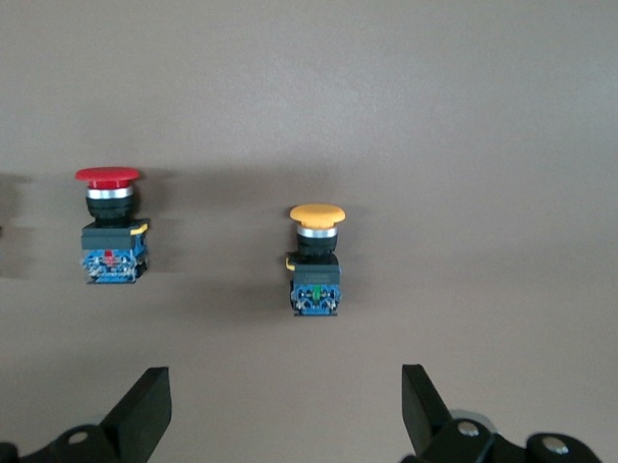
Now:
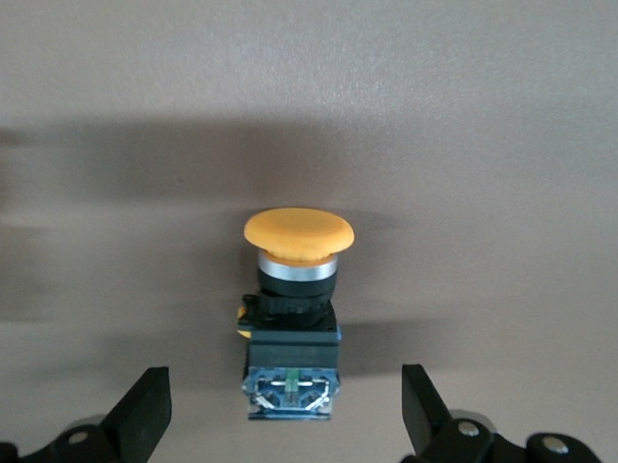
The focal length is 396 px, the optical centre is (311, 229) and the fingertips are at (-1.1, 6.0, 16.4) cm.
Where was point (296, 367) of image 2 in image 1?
[318, 284]
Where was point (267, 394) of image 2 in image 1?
[303, 301]
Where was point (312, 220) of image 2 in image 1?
[323, 207]
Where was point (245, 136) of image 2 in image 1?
[287, 168]
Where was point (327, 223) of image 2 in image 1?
[331, 209]
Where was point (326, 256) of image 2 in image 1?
[332, 225]
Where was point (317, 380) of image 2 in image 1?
[329, 292]
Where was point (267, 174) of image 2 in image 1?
[298, 186]
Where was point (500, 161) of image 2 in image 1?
[440, 176]
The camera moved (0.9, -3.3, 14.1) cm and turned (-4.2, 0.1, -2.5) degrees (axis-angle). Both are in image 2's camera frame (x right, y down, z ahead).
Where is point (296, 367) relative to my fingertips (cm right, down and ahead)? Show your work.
Same point in image 1: (318, 284)
Lens distortion: small
Without the rotation = (318, 284) rotated by (4.2, -0.1, 2.5) degrees = (316, 255)
Disparity in y = 255 - 367 = -112 px
Pixels from centre = 255 - 229 = 26 px
Depth = (focal length · move down - pixels from centre · move ahead) / disparity = (396 · (-3.3) - 26 · 14.1) / (-112) = (-1306.8 - 366.6) / (-112) = -1673.4 / (-112) = 14.9 cm
Right of the camera = (x - centre x) · depth / focal length = (296 - 311) · 14.9 / 396 = -0.6 cm
Down from the camera = (y - centre y) · depth / focal length = (367 - 229) · 14.9 / 396 = 5.2 cm
Offset = (right, down, depth) - fingertips = (-0.6, 5.2, 14.9) - (-1.1, 6.0, 16.4) = (0.5, -0.8, -1.5) cm
Between the fingers? yes
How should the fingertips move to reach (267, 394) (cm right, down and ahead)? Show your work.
Same point in image 1: (303, 301)
Lens distortion: small
Without the rotation = (303, 301) rotated by (4.2, -0.1, 2.5) degrees = (300, 271)
Disparity in y = 271 - 394 = -123 px
Pixels from centre = 271 - 229 = 42 px
Depth = (focal length · move down - pixels from centre · move ahead) / disparity = (396 · (-3.3) - 42 · 14.1) / (-123) = (-1306.8 - 592.2) / (-123) = -1899 / (-123) = 15.4 cm
Right of the camera = (x - centre x) · depth / focal length = (267 - 311) · 15.4 / 396 = -1.7 cm
Down from the camera = (y - centre y) · depth / focal length = (394 - 229) · 15.4 / 396 = 6.4 cm
Offset = (right, down, depth) - fingertips = (-1.7, 6.4, 15.4) - (-1.1, 6.0, 16.4) = (-0.6, 0.4, -1.0) cm
Between the fingers? yes
